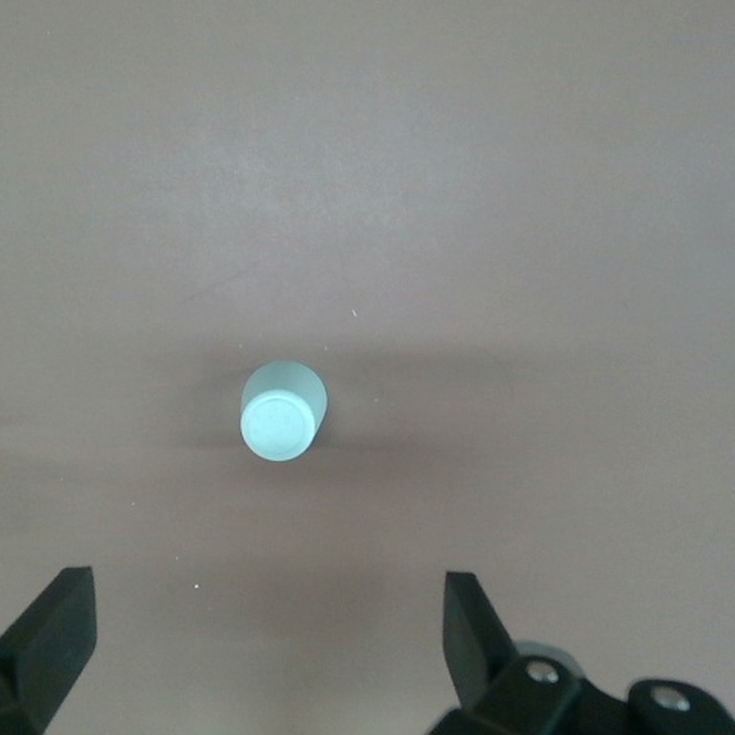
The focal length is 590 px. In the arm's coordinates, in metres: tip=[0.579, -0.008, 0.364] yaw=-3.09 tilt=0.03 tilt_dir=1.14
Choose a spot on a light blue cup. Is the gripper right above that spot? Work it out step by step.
Light blue cup: pixel (285, 398)
Going straight down, the gripper lands at: (303, 389)
Offset right in the picture ≈ -0.013 m
Offset up in the picture ≈ -0.003 m
Picture right, in the arm's axes = (cos(yaw), sin(yaw)) = (cos(-3.09), sin(-3.09)) = (-0.999, -0.052)
Picture up, in the arm's axes = (-sin(yaw), cos(yaw)) = (0.052, -0.999)
Move = offset right * picture right + offset up * picture up = -0.013 * (-0.999, -0.052) + (-0.003) * (0.052, -0.999) = (0.013, 0.004) m
Target = tip + move = (0.579, -0.008) + (0.013, 0.004) = (0.592, -0.004) m
Length of the move = sqrt(0.013^2 + 0.004^2) = 0.014 m
Lined up (within 0.02 m)? 0.014 < 0.02, so yes
